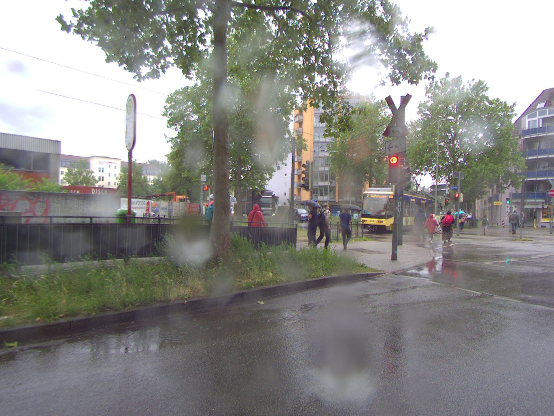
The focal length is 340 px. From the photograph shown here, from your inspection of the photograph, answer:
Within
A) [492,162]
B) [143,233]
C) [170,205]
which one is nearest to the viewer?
[143,233]

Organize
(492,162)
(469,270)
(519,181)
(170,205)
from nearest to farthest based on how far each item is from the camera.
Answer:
(469,270) → (170,205) → (492,162) → (519,181)

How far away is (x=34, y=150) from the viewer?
19.4m

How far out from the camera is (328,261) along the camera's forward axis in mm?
8268

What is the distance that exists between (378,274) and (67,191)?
50.0 feet

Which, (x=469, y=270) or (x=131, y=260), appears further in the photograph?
(x=469, y=270)

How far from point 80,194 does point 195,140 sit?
11.0 m

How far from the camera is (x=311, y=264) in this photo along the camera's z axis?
7782mm

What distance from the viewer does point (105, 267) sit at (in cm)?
644

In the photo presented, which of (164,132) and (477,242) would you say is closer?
(477,242)

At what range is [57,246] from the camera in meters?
6.27

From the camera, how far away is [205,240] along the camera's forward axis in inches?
279

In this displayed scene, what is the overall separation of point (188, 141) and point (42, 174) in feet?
36.0

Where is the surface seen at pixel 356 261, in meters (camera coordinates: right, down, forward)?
(2.07, 1.34, 8.96)

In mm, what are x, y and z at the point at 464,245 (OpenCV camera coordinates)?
(8030, 1547, 14991)

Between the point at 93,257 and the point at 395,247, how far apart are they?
10725 millimetres

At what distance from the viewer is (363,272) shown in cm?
787

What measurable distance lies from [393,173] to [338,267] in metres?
4.16

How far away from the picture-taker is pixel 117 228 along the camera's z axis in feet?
23.2

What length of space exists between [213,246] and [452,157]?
39.7m

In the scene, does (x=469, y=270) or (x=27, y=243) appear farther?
(x=469, y=270)

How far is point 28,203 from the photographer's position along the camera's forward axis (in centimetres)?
1471

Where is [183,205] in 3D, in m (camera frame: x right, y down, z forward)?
(-10.29, -0.26, 37.01)
